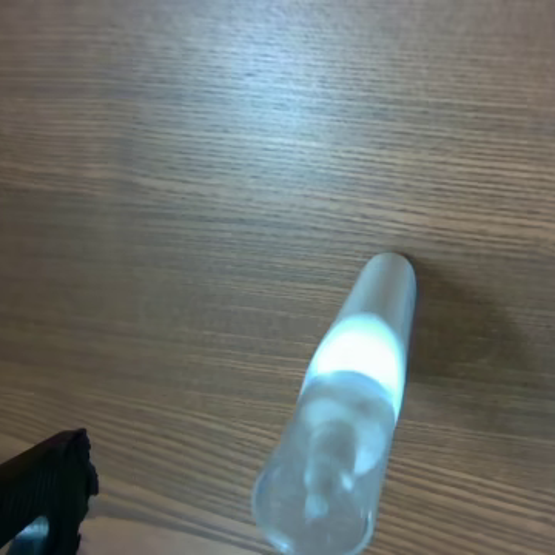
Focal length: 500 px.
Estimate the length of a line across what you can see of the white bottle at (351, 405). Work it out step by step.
Actual size ≈ 3.0 cm
Endpoints: (300, 394), (397, 416)
Apparent size = √((397 - 300)² + (416 - 394)²) = 99 px
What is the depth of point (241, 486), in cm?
29.9
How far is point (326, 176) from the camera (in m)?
0.236
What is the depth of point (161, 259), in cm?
27.0
